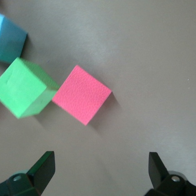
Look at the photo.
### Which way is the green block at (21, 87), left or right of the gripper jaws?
Left for the green block at (21, 87).

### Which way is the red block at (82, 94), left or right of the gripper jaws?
Left for the red block at (82, 94).

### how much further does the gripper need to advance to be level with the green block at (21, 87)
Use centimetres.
That'd be 6.8 cm.

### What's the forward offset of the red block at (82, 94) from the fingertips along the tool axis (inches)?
2.5 in or so.

